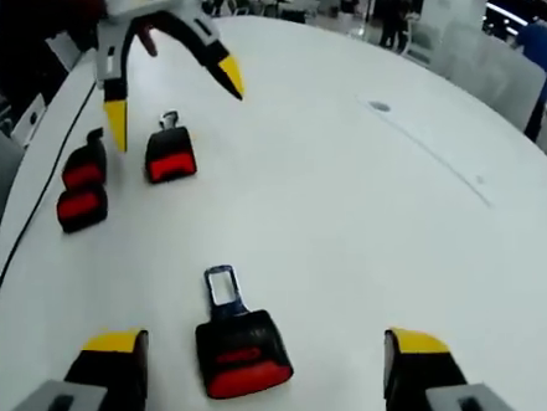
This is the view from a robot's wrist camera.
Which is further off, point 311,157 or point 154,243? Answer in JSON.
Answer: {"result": "point 311,157"}
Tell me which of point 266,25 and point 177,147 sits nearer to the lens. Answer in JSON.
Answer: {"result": "point 177,147"}
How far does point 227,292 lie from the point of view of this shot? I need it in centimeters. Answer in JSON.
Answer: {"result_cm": 17.5}
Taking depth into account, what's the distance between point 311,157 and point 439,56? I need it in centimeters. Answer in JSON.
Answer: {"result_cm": 303.6}
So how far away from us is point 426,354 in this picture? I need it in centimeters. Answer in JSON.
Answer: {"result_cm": 7.0}
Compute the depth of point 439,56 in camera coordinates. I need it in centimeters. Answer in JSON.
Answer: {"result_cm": 211.3}
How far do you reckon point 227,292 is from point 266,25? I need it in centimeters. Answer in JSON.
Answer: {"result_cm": 135.7}
